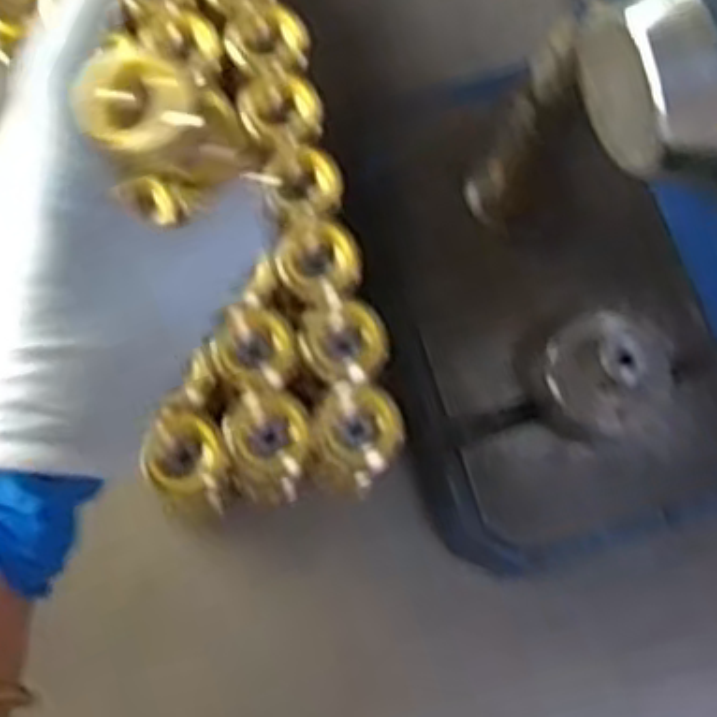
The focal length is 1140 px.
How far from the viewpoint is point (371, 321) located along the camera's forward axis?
1.402 feet

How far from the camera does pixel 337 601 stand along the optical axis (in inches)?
18.73

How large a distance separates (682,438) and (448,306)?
10.3cm

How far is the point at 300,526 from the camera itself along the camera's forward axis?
477 millimetres

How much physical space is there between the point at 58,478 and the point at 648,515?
9.47 inches

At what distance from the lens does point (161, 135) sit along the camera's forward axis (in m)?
0.314

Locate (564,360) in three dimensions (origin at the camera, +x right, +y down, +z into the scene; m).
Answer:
(0.076, 0.000, 0.433)

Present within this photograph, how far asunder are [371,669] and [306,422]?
0.118 meters

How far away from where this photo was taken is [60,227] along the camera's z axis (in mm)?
311

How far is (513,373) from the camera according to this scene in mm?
457

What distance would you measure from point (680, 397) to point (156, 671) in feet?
0.762

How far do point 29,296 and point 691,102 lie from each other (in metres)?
0.182

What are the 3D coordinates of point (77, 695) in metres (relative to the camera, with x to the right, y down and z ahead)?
(-0.109, 0.129, 0.450)

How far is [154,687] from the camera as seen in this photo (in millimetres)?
461

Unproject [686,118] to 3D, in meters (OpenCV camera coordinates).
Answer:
(0.063, -0.046, 0.221)

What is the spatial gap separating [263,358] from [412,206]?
0.305ft

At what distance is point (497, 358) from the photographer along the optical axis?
1.506 feet

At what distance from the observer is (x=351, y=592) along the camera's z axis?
0.476m
